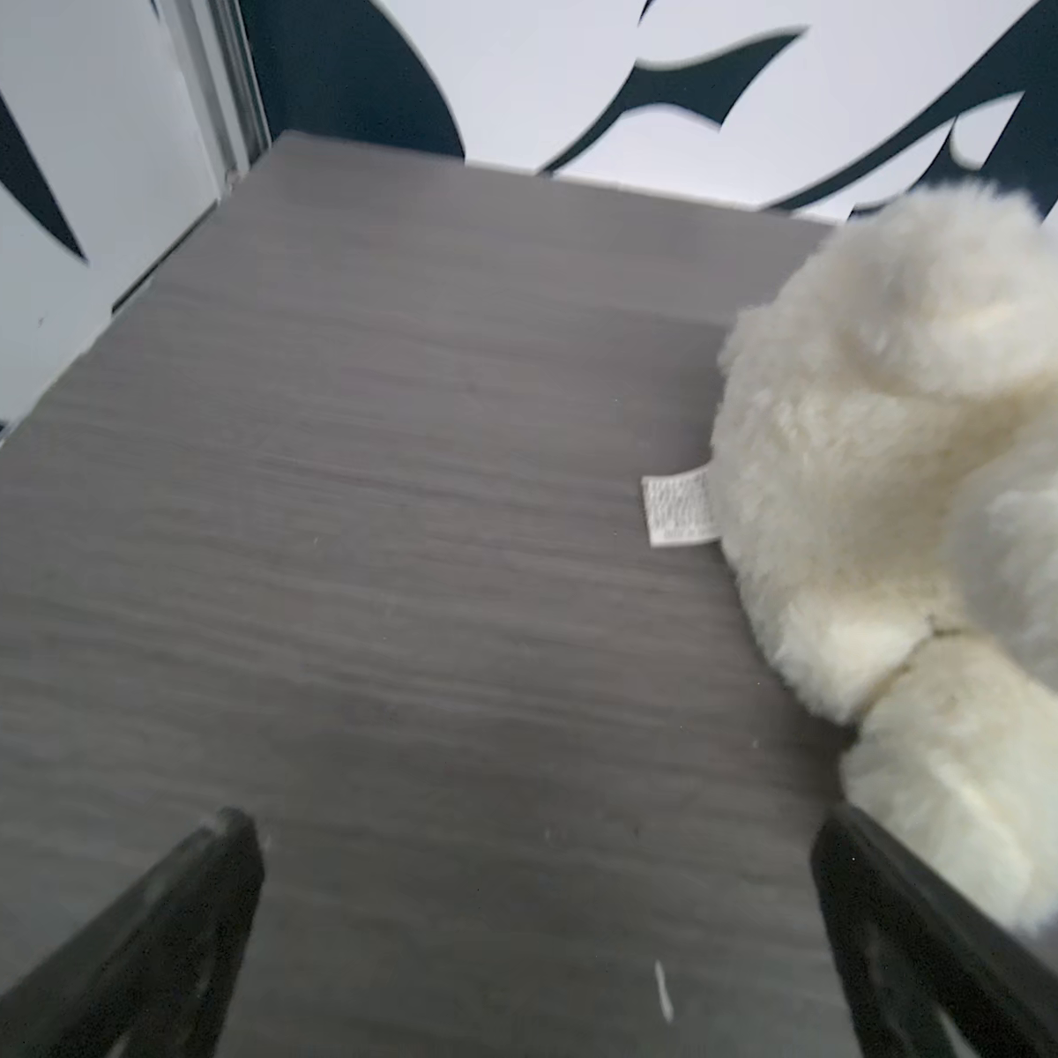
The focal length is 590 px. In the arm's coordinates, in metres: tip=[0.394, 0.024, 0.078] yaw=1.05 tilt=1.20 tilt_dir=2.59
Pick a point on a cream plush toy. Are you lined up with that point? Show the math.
Cream plush toy: pixel (992, 505)
Spot straight below the gripper: (502, 911)
Error right in the picture ≈ 0.080 m
Error up in the picture ≈ 0.043 m
Picture right, in the arm's axes = (cos(yaw), sin(yaw)) = (cos(1.05), sin(1.05)) = (0.498, 0.867)
Picture up, in the arm's axes = (-sin(yaw), cos(yaw)) = (-0.867, 0.498)
Move = error right · picture right + error up · picture up = 0.080 · (0.498, 0.867) + 0.043 · (-0.867, 0.498) = (0.003, 0.091) m
Goal = tip + move = (0.394, 0.024) + (0.003, 0.091) = (0.397, 0.115) m
Length of the move = √(0.003² + 0.091²) = 0.091 m
Lined up (within 0.02 m)? 0.091 ≥ 0.02, so no
